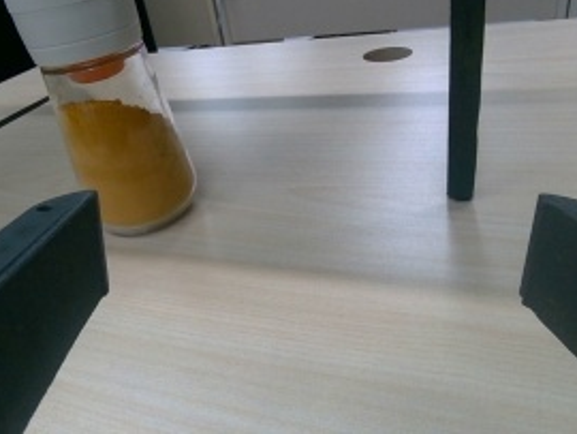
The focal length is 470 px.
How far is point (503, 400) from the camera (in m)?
0.129
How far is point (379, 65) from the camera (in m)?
0.391
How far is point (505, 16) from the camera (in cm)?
145.1
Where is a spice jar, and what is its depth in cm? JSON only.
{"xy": [71, 11], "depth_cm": 18.0}
